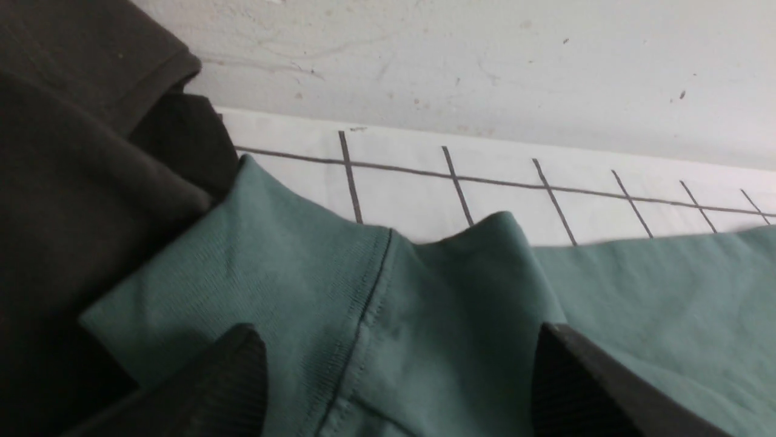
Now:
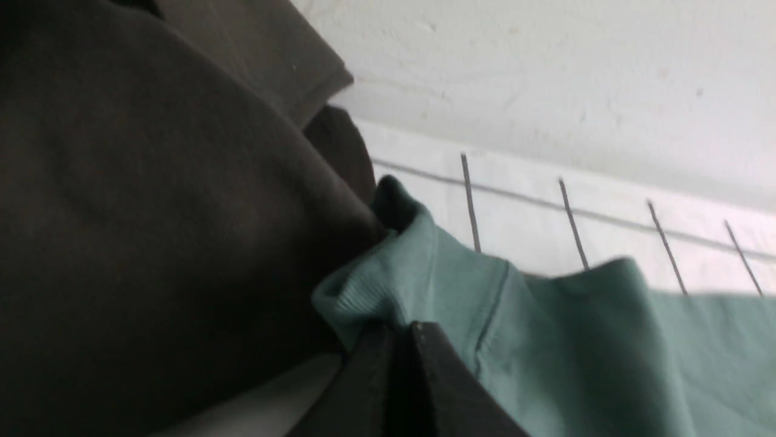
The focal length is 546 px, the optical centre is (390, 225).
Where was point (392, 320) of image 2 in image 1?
moved
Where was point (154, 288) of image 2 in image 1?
out of view
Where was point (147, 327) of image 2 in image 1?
out of view
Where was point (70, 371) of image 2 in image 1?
out of view
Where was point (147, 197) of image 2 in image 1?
out of view
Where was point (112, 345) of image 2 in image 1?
out of view
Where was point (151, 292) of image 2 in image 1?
out of view
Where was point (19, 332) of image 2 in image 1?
out of view
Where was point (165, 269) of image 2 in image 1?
out of view
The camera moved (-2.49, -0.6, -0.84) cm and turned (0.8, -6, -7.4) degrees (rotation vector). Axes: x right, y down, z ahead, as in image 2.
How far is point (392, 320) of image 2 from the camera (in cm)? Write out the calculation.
In image 1: it moved, so can't triangulate
Estimated depth ≈ 11.3 cm
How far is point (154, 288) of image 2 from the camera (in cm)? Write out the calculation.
In image 1: out of view, so can't triangulate
Estimated depth ≈ 10.6 cm
